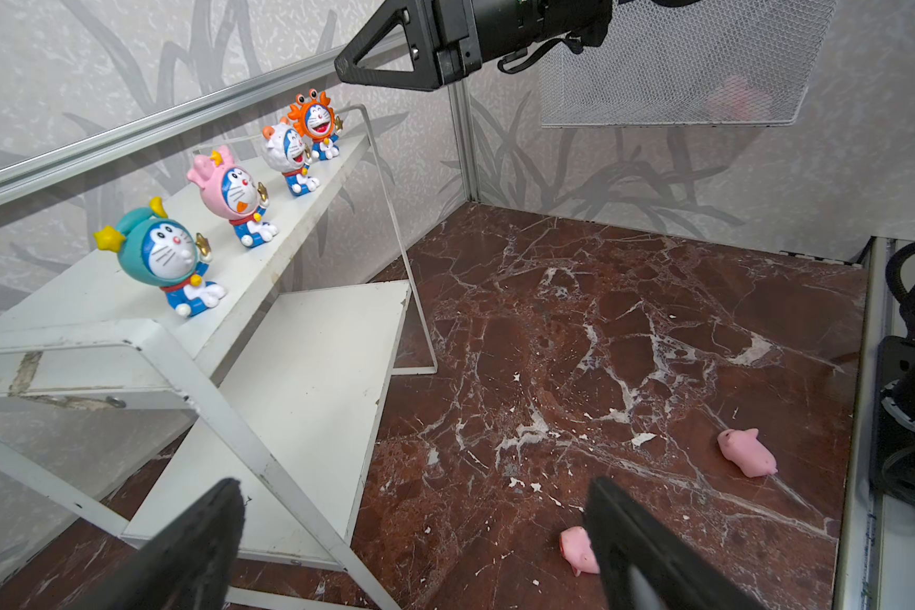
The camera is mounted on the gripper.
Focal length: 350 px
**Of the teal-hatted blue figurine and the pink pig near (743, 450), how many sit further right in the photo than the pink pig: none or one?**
none

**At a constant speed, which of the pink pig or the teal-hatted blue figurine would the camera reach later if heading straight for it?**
the pink pig

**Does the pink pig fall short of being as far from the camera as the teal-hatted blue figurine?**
no

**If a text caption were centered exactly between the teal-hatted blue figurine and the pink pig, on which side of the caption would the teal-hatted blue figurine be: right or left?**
left

